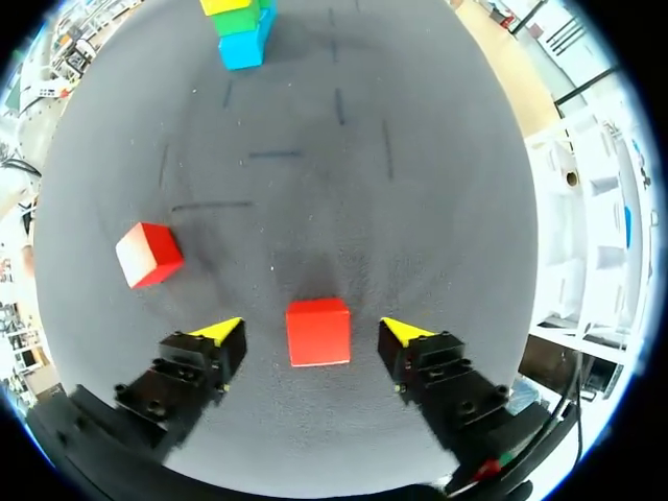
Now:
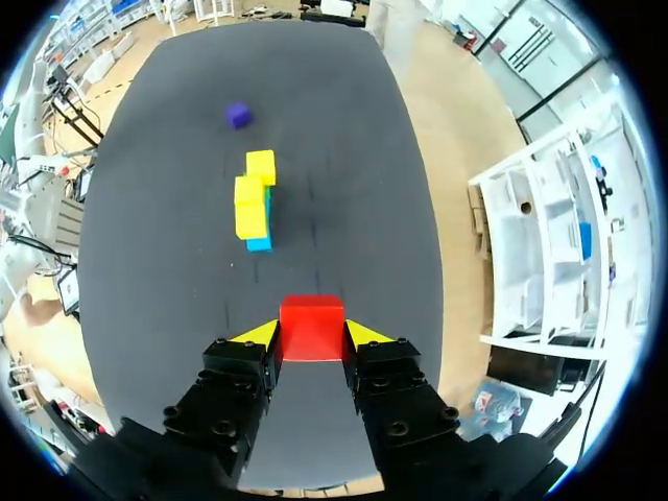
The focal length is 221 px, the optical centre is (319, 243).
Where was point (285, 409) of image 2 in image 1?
[247, 386]
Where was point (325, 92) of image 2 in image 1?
out of view
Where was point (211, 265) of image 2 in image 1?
[167, 99]
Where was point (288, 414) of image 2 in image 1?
[253, 398]
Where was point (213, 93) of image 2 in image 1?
out of view
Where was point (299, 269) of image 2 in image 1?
[304, 87]
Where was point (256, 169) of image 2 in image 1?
out of view
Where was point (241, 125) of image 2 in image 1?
out of view
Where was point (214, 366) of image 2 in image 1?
on the gripper
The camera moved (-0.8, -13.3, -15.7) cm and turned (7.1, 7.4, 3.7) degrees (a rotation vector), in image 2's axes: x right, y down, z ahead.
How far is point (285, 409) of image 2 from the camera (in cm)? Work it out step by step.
Match in image 1: (247, 386)
Lens distortion: too large to triangulate
Depth ~ 26.3 cm
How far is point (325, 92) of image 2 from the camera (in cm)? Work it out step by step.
Match in image 1: out of view, so can't triangulate
Depth ~ 35.9 cm
